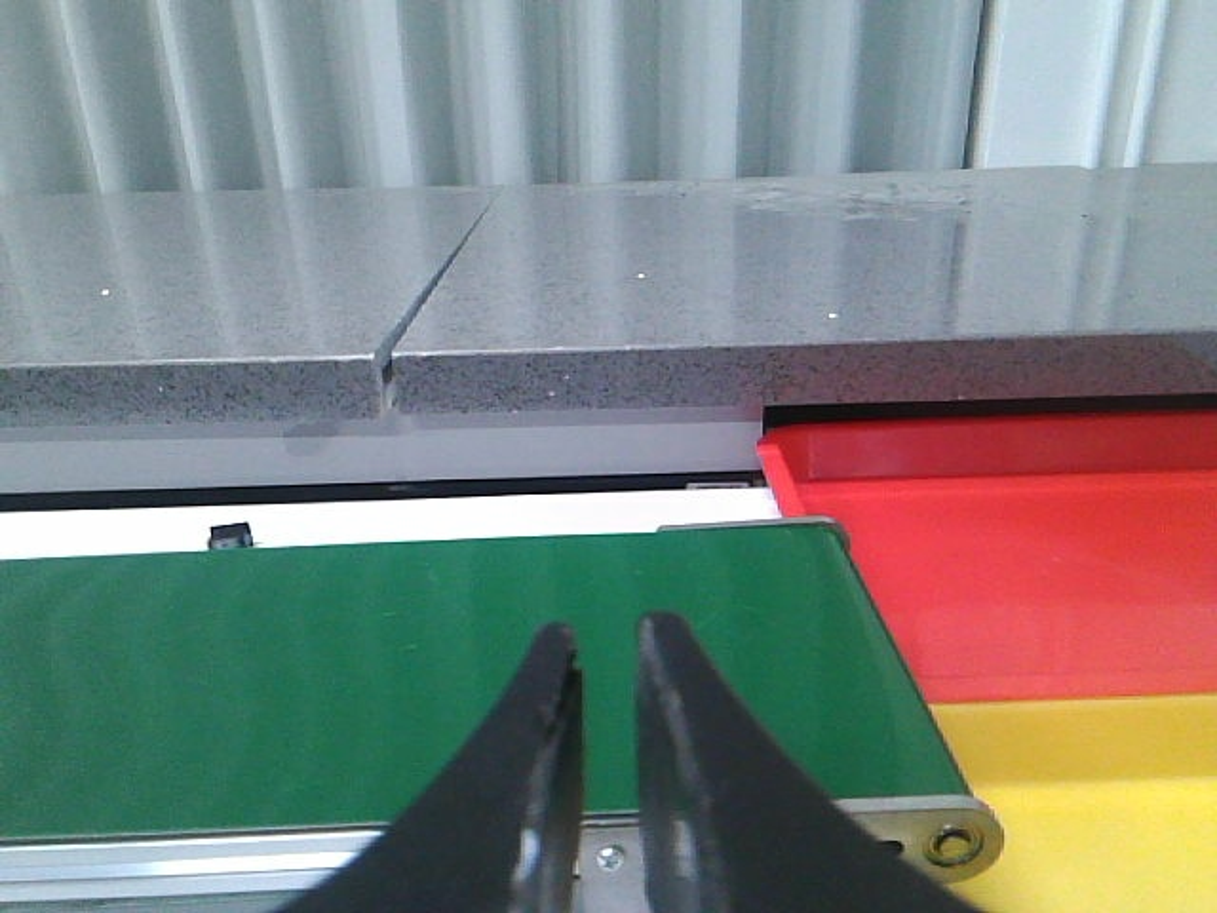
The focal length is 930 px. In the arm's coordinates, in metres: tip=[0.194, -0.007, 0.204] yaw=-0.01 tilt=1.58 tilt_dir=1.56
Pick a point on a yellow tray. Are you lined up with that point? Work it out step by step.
Yellow tray: at (1100, 788)
Where the gripper would land, going straight down: (620, 689)
Gap right in the image ≈ 0.151 m
Gap up in the image ≈ 0.169 m (measured parallel to the ground, though from here the point appears below the landing spot)
Image right, in the arm's axes = (cos(yaw), sin(yaw)) = (cos(-0.01), sin(-0.01)) = (1.000, -0.010)
Image up, in the arm's axes = (-sin(yaw), cos(yaw)) = (0.010, 1.000)
Move = gap right · image right + gap up · image up = 0.151 · (1.000, -0.010) + 0.169 · (0.010, 1.000) = (0.153, 0.167) m
Goal = tip + move = (0.194, -0.007) + (0.153, 0.167) = (0.347, 0.160) m
Distance to move = √(0.153² + 0.167²) = 0.226 m
Lined up (within 0.02 m)? 0.226 ≥ 0.02, so no
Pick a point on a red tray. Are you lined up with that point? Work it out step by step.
Red tray: at (1037, 552)
Where the gripper would land, going straight down: (620, 689)
Gap right in the image ≈ 0.197 m
Gap up in the image ≈ 0.326 m
Image right, in the arm's axes = (cos(yaw), sin(yaw)) = (cos(-0.01), sin(-0.01)) = (1.000, -0.010)
Image up, in the arm's axes = (-sin(yaw), cos(yaw)) = (0.010, 1.000)
Move = gap right · image right + gap up · image up = 0.197 · (1.000, -0.010) + 0.326 · (0.010, 1.000) = (0.200, 0.324) m
Goal = tip + move = (0.194, -0.007) + (0.200, 0.324) = (0.394, 0.317) m
Distance to move = √(0.200² + 0.324²) = 0.381 m
Lined up (within 0.02 m)? 0.381 ≥ 0.02, so no
